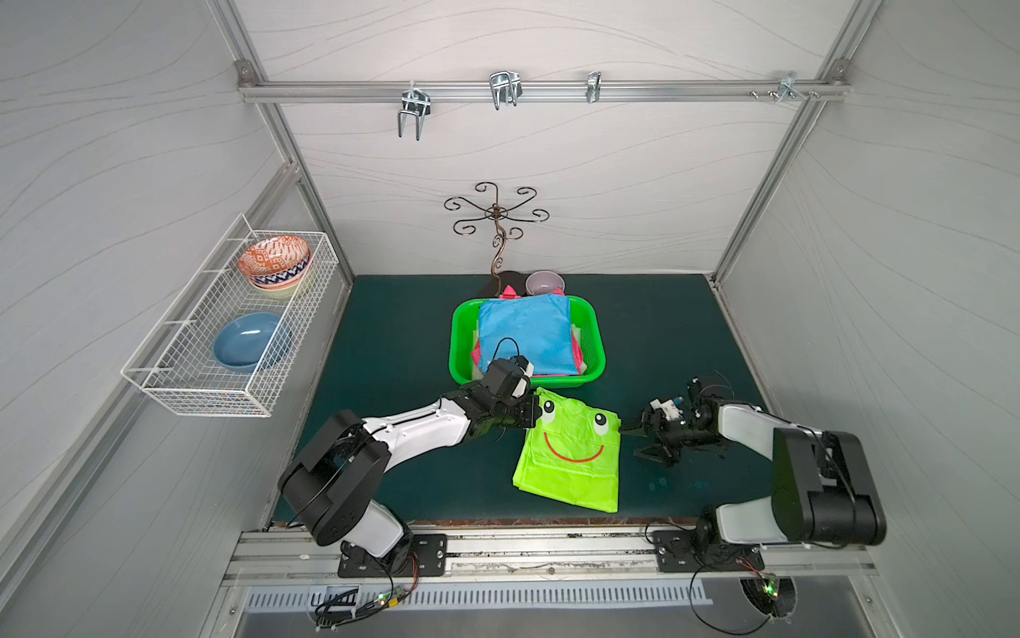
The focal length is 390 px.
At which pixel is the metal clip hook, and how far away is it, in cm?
(502, 82), 77.3 cm
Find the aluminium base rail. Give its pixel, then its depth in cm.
(473, 551), 76.7 cm
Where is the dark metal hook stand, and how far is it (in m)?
(465, 226), 0.873 m
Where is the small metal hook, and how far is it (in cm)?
(593, 92), 79.1 cm
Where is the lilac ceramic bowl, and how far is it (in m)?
(537, 283), 1.145 m
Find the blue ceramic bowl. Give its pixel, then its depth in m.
(248, 342), 0.677 m
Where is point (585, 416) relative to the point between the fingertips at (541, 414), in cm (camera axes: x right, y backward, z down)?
10.6, -3.4, 1.1
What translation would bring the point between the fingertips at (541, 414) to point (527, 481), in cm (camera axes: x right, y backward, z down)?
-3.2, 6.0, 12.4
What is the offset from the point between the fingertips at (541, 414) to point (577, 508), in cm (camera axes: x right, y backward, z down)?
7.2, 6.1, 17.8
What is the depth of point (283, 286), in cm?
69.1
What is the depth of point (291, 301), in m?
0.66
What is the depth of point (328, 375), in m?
1.02
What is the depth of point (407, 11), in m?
0.74
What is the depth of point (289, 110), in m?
0.87
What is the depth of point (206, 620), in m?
0.69
